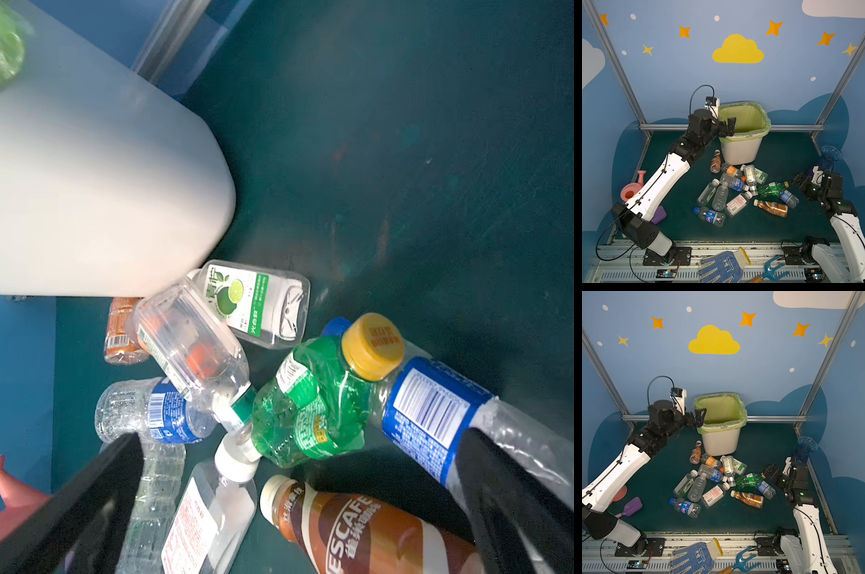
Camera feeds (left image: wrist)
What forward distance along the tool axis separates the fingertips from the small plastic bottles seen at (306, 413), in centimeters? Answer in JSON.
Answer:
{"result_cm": 8.8}
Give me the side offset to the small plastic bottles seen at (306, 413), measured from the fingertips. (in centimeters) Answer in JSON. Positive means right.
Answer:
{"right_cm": 1.2}
